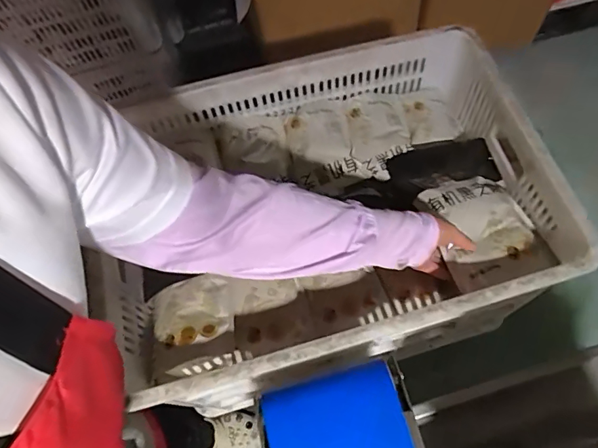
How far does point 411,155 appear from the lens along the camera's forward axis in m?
0.684

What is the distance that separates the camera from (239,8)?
3.842 ft

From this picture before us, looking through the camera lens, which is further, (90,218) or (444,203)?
(444,203)

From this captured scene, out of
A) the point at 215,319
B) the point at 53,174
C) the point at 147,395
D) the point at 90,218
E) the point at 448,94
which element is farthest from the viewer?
the point at 448,94

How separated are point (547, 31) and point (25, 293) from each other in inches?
70.49

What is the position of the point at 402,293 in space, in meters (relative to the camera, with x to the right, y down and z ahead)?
(0.143, 0.096, 0.615)

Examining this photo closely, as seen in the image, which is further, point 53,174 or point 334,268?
point 334,268

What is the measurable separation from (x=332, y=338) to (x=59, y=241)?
1.091 feet

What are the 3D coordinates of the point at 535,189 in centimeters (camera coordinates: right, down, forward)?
(33.0, -4.8, 60.9)

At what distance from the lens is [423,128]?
720 mm

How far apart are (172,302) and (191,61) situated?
47.05 inches

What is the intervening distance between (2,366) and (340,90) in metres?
0.638

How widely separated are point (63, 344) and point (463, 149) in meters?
0.611

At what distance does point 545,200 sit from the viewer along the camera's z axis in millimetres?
589

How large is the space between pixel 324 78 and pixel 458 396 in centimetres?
50.2

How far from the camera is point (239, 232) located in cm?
39.6

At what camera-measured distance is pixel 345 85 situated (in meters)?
0.736

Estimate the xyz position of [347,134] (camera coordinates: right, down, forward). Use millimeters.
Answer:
(79, -145, 730)

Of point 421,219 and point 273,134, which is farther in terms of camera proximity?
point 273,134

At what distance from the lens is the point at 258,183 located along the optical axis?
43.1cm

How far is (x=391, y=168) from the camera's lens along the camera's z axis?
0.684m

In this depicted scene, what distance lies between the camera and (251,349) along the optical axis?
58.5 centimetres

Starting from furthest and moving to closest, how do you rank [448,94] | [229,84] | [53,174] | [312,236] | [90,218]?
[448,94]
[229,84]
[312,236]
[90,218]
[53,174]
